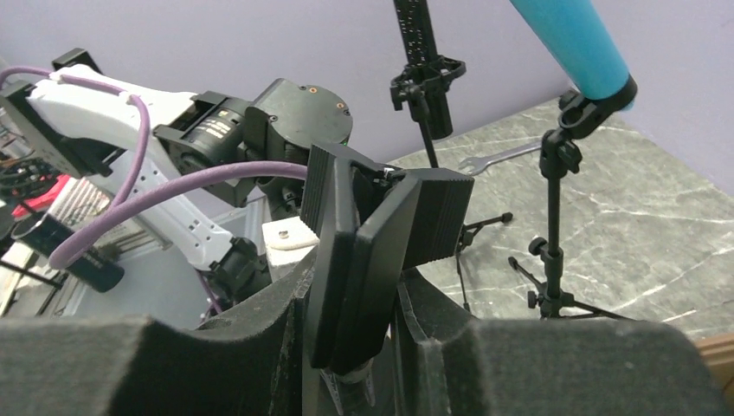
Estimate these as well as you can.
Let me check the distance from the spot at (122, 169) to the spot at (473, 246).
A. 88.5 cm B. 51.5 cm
B.
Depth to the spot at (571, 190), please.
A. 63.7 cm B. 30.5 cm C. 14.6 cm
A.
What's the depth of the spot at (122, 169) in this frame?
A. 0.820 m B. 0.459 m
B.
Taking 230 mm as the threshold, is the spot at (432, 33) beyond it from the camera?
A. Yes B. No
A.
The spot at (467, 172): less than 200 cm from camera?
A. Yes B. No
A.
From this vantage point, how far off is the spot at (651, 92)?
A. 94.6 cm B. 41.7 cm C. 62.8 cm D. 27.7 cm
C.
